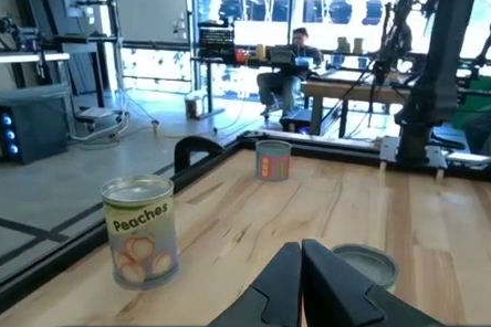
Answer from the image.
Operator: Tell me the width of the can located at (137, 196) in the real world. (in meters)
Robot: 0.062 m
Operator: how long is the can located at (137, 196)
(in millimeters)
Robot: 116 mm
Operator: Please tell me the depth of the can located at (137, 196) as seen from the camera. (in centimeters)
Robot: 33.9 cm
